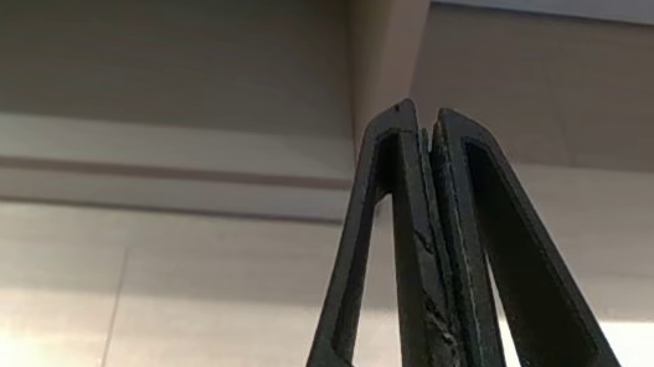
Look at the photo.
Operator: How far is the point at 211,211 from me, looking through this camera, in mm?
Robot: The point at 211,211 sits 983 mm from the camera.
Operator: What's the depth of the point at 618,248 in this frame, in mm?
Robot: The point at 618,248 appears at a camera distance of 1025 mm.
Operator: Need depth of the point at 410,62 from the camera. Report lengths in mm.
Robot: Measured from the camera, the point at 410,62 is 834 mm away.
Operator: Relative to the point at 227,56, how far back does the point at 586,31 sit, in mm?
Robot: The extra depth of the point at 586,31 over the point at 227,56 is 283 mm.
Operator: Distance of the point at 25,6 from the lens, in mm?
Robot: The point at 25,6 sits 1110 mm from the camera.
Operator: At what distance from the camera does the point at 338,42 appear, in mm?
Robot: The range from the camera to the point at 338,42 is 1134 mm.
